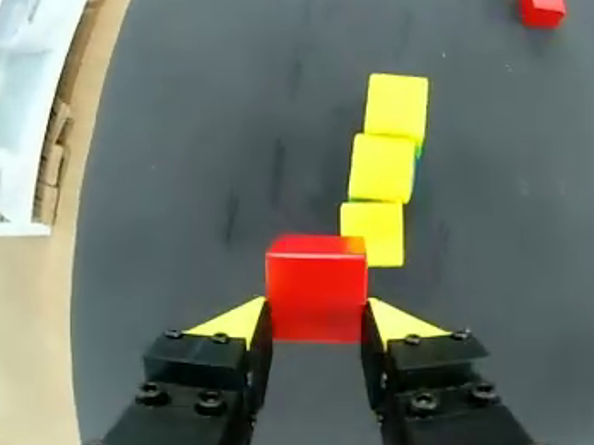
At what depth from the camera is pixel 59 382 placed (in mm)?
1341

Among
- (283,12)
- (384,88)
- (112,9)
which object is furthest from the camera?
(112,9)

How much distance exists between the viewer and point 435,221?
0.246m

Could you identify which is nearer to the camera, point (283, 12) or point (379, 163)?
point (379, 163)

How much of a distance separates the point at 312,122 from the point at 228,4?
146 millimetres

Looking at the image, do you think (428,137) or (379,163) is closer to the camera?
(379,163)

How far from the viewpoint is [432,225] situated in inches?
9.70

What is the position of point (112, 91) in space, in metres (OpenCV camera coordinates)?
(-0.195, -0.129, 0.322)

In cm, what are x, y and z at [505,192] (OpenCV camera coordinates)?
(15.1, -1.7, 23.0)

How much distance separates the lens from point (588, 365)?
211mm

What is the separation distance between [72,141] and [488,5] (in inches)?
59.89

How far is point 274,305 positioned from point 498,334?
0.685 feet

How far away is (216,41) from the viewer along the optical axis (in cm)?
28.8

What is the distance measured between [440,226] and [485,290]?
60mm

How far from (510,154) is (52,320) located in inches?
69.47

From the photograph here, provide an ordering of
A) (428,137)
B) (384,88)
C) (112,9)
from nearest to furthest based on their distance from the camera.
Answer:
(384,88) → (428,137) → (112,9)

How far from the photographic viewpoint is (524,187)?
226mm

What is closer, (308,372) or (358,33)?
(358,33)

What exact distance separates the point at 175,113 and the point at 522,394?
385 millimetres

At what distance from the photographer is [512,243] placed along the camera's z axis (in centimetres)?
23.0

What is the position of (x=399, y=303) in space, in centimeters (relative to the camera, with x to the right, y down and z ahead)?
(7.4, 6.2, 25.5)

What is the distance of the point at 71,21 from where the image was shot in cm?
108.9

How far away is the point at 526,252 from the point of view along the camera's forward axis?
22.7cm
